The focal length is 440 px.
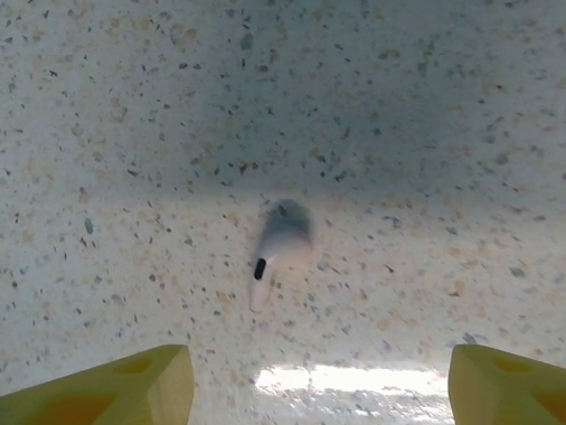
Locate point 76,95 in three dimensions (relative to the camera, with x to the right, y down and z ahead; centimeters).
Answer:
(-7.0, -4.0, 15.3)

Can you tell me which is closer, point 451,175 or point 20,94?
point 451,175

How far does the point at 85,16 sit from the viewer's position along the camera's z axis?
5.81 inches

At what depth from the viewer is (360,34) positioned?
129 mm

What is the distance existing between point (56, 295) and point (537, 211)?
0.170 metres

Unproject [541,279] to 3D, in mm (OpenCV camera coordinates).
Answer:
(79, 20, 129)

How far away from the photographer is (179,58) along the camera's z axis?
143mm

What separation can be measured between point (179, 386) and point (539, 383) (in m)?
0.066

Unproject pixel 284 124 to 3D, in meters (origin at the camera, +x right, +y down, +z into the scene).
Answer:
(0.001, -0.028, 0.139)

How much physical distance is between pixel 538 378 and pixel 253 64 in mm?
113

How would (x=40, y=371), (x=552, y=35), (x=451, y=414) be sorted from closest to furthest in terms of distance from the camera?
(x=552, y=35)
(x=451, y=414)
(x=40, y=371)

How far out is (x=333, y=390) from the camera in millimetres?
151

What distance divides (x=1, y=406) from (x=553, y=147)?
141mm

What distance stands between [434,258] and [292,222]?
0.047 meters

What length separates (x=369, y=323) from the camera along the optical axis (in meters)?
0.144

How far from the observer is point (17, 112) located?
160mm

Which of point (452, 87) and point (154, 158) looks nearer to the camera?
point (452, 87)

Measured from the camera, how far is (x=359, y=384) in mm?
148

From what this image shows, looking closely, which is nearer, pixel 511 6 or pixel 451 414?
pixel 511 6

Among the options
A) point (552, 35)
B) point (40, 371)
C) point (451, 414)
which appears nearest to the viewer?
point (552, 35)

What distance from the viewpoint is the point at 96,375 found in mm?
79

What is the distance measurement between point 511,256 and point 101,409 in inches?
4.57

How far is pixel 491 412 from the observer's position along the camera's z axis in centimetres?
7.1
